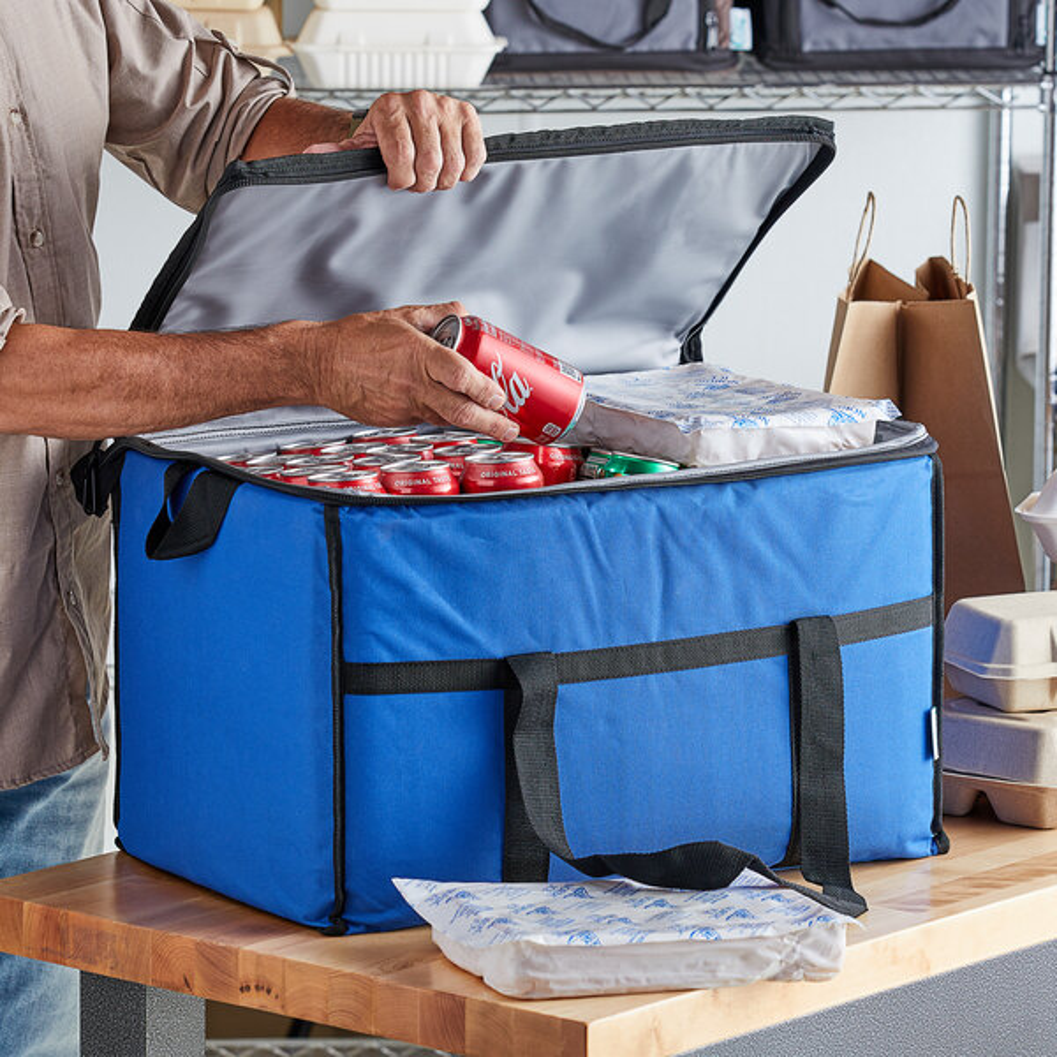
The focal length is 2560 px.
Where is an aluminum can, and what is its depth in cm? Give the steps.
Position in the image: (520, 376)
Edge pixels: (446, 316), (575, 423)
Size in the image = sqrt((575 - 446)**2 + (423 - 316)**2) = 168 px
True size ~ 13.4 cm
Depth = focal length * true size / size in the image = 2560 * 13.4 / 168 = 204.2 cm
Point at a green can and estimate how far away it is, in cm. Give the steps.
Position in the image: (635, 465)
Edge pixels: (606, 464), (677, 465)
Size in the image = sqrt((677 - 606)**2 + (465 - 464)**2) = 71 px
True size ~ 5.8 cm
Depth = focal length * true size / size in the image = 2560 * 5.8 / 71 = 209.1 cm
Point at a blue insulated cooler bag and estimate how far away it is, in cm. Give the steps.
Position in the image: (517, 598)
Edge pixels: (87, 506), (939, 605)
Size in the image = sqrt((939 - 87)**2 + (605 - 506)**2) = 858 px
True size ~ 66.8 cm
Depth = focal length * true size / size in the image = 2560 * 66.8 / 858 = 199.3 cm
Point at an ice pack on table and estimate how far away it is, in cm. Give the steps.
Position in the image: (626, 934)
Edge pixels: (414, 909), (844, 941)
Size in the image = sqrt((844 - 414)**2 + (941 - 909)**2) = 431 px
True size ~ 30.5 cm
Depth = focal length * true size / size in the image = 2560 * 30.5 / 431 = 181.2 cm
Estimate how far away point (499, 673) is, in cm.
191.3
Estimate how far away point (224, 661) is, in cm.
195.3
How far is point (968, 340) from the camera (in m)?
2.61
